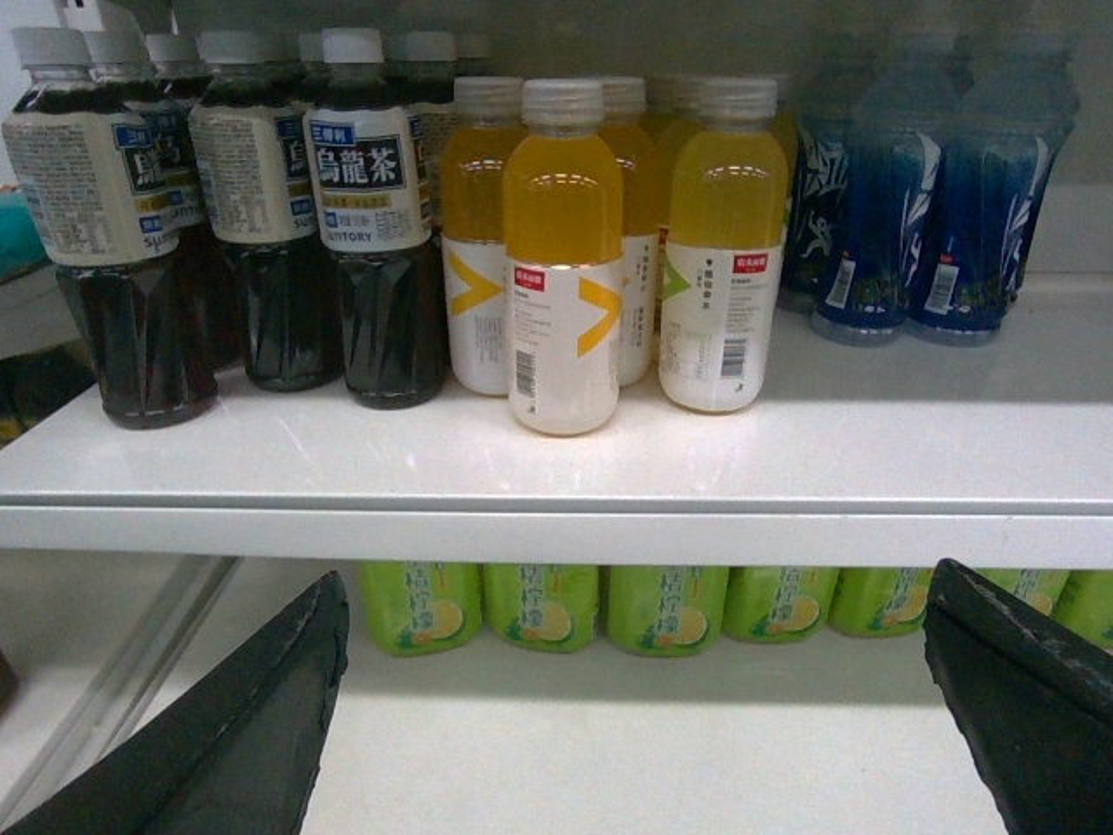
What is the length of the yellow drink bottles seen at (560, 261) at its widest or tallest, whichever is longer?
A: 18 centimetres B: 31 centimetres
A
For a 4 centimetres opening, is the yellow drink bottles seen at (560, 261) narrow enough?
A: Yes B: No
B
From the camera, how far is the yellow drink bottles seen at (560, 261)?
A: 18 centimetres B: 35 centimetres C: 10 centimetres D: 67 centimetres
B
